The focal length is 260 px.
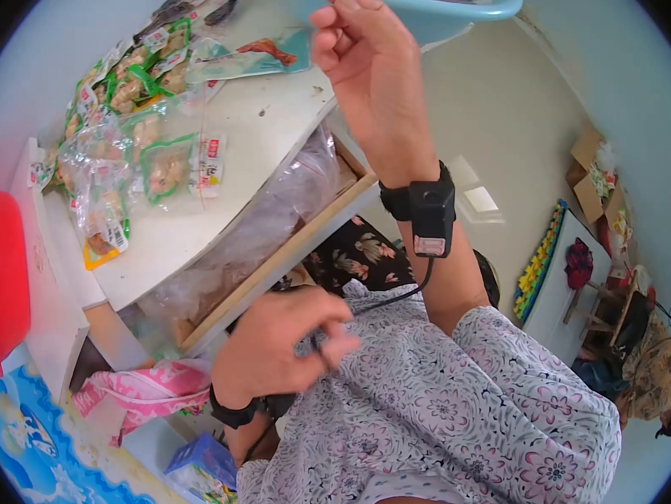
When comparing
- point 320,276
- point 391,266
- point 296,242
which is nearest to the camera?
point 296,242

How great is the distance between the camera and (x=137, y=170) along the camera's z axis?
262mm

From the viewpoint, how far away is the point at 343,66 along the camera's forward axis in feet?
0.57

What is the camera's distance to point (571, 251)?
2.560 ft

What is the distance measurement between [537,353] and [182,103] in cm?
47.4

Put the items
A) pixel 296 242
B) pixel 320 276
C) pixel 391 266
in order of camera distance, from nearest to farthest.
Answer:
pixel 296 242
pixel 391 266
pixel 320 276

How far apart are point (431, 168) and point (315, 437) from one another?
27.7cm

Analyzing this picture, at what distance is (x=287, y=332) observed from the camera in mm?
190

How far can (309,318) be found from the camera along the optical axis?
0.20m

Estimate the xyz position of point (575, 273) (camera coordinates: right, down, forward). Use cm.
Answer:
(105.1, 8.3, 76.3)

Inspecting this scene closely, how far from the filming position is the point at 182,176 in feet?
0.82

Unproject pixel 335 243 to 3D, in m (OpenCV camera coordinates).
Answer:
(0.000, -0.013, 0.425)

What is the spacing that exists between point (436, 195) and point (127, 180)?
37.7 centimetres

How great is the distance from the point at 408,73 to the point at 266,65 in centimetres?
21.3

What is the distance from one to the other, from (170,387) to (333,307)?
280mm

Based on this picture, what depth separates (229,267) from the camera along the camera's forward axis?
389mm

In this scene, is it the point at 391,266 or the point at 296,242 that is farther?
the point at 391,266

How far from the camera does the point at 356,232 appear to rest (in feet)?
1.39

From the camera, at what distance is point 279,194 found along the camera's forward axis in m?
0.37

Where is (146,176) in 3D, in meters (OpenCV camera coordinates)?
(-0.239, -0.097, 0.254)

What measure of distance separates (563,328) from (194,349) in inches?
52.80
